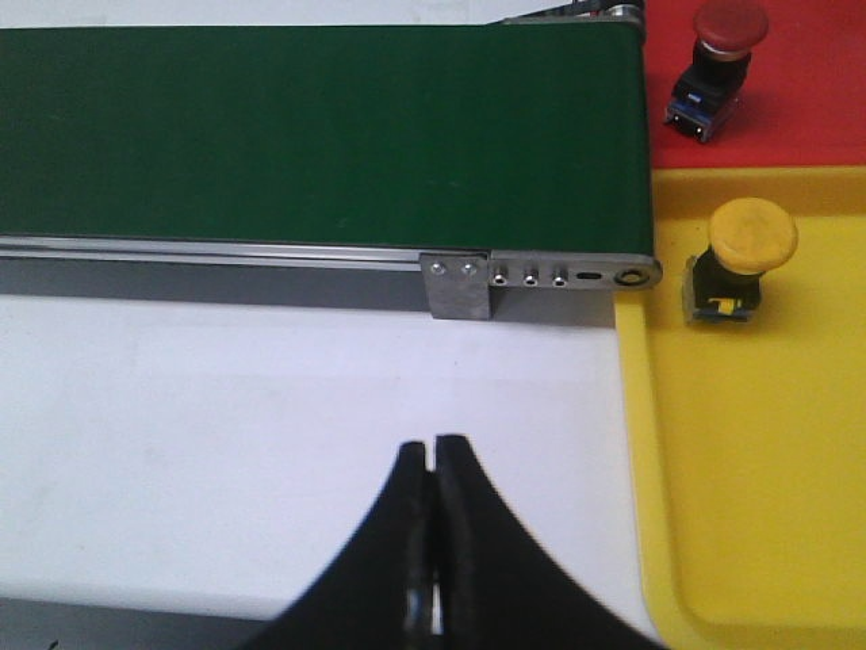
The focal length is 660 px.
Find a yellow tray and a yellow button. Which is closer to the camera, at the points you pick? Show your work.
Yellow tray: pixel (747, 413), depth ~ 34.0 cm
Yellow button: pixel (753, 233), depth ~ 29.8 cm
Depths: 29.8 < 34.0
Closer to the camera: yellow button
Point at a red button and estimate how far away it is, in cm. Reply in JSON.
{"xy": [732, 26], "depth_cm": 35.2}
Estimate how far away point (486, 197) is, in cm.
33.1
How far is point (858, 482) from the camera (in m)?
0.320
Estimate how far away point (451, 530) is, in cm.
8.4
